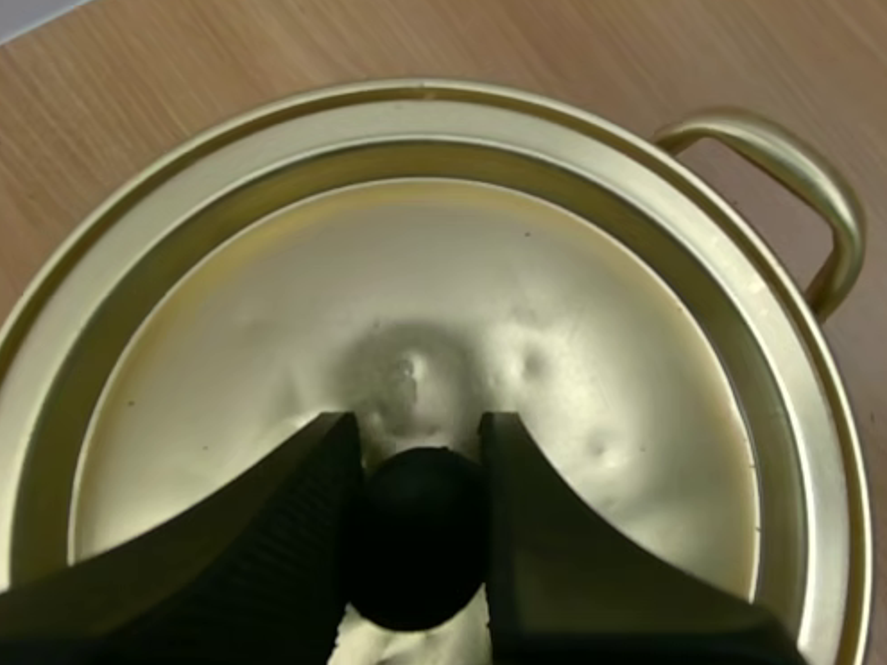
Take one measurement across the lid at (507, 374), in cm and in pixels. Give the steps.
Physical size ≈ 16.6 cm
Endpoints: (6, 327), (846, 406)
Apparent size = √((846 − 6)² + (406 − 327)²) = 844 px
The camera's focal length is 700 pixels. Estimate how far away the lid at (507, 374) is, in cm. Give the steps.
Depth = focal length × physical size / apparent size = 700 × 16.6 / 844 = 13.8 cm
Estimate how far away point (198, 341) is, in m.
0.143
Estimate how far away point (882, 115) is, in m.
0.242
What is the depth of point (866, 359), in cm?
22.0
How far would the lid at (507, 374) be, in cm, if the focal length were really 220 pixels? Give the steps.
Depth = focal length × physical size / apparent size = 220 × 16.6 / 844 = 4.3 cm
